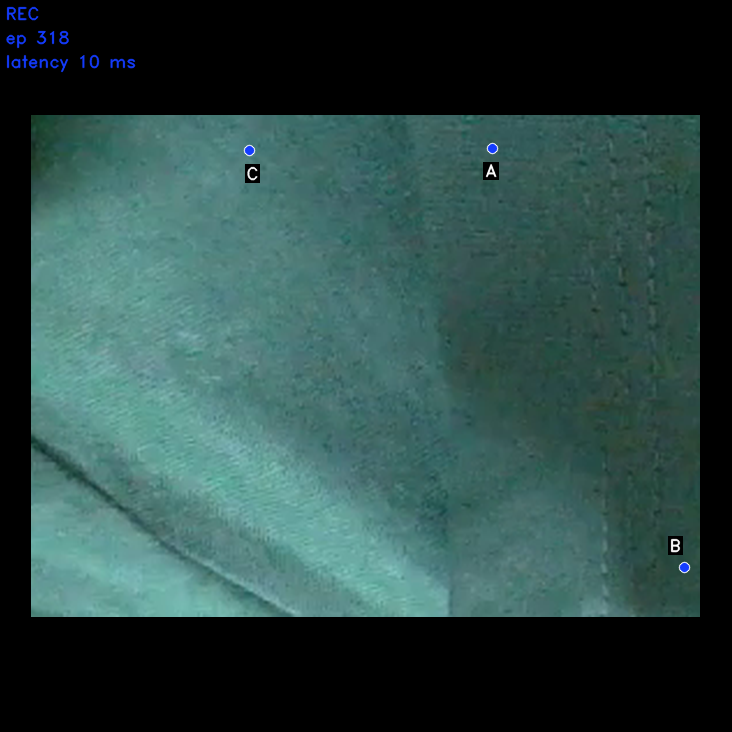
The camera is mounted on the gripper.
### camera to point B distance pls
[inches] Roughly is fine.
About 4 in.

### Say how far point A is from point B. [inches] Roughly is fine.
About 2 in.

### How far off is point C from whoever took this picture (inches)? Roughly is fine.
About 5 in.

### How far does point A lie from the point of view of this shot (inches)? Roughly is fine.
About 4 in.

